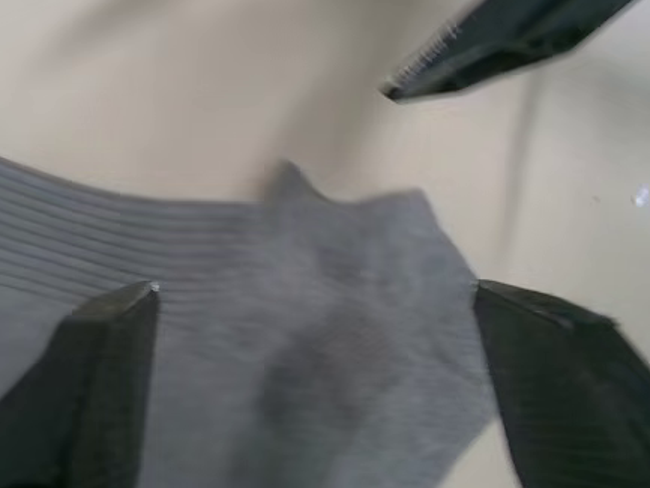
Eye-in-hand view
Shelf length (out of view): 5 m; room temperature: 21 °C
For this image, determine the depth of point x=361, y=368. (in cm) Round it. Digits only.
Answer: 16
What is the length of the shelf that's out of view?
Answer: 5 m
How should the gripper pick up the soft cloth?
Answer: Close the jaws gently on a raised fold and lift slowly so the cloth doesn't slip or snag.
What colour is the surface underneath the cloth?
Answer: The surface is a pale cream or beige colour.
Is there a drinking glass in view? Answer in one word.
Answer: No
